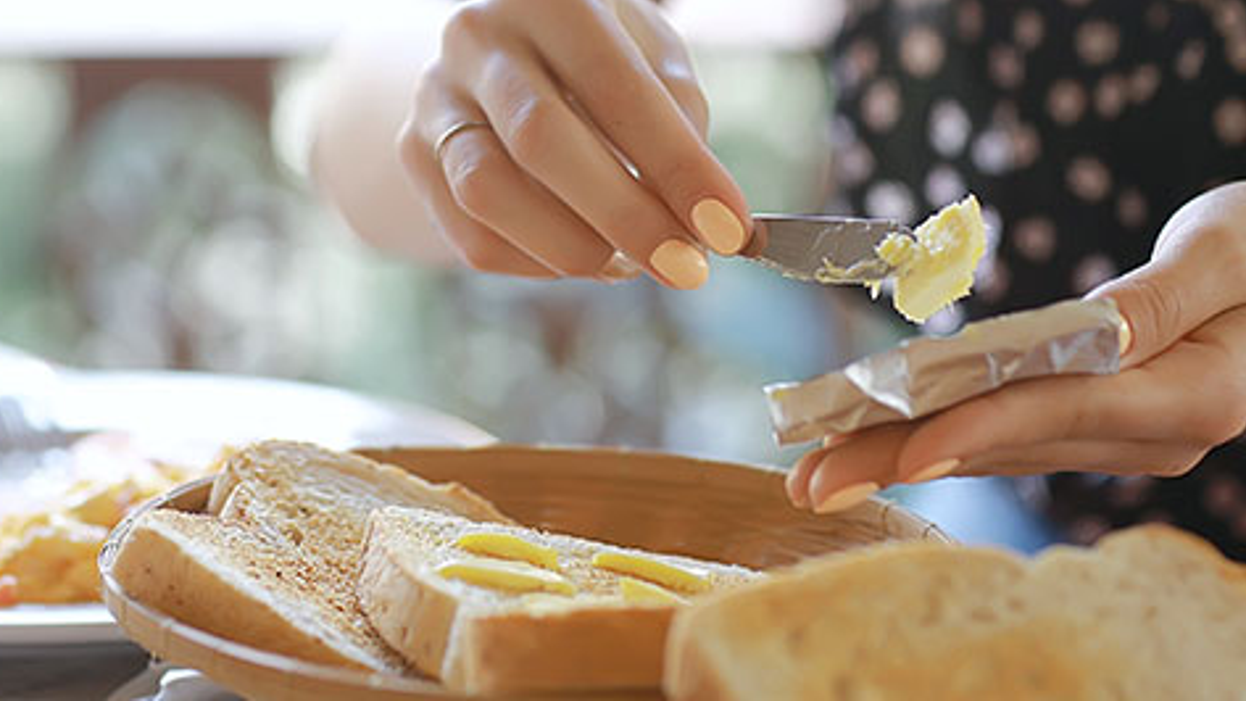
Side to side, the width of the butter knife at (823,249) is about 1.9 centimetres.
The longest side of the foil butter wrapper at (949,370) is approximately 8.8 centimetres.
The foil butter wrapper at (949,370) and the butter knife at (823,249) differ in depth, and the closer of them is the foil butter wrapper.
